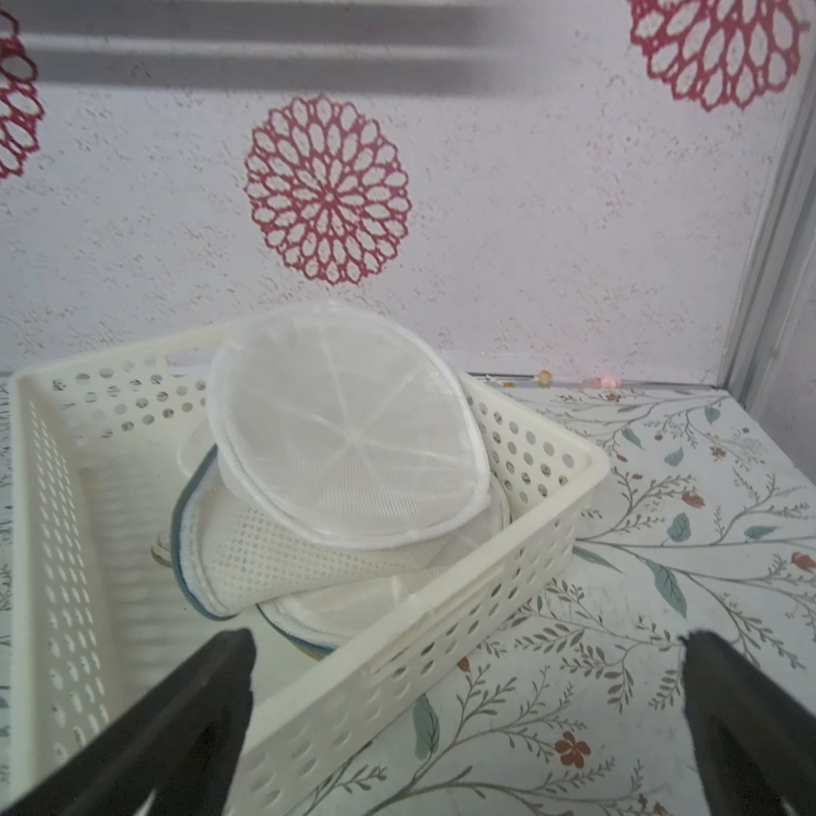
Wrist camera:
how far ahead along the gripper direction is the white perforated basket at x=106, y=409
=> 0.260 m
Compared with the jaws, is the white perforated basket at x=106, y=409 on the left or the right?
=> left
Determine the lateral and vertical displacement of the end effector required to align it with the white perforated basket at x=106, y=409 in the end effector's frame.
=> left: 0.294 m and down: 0.083 m
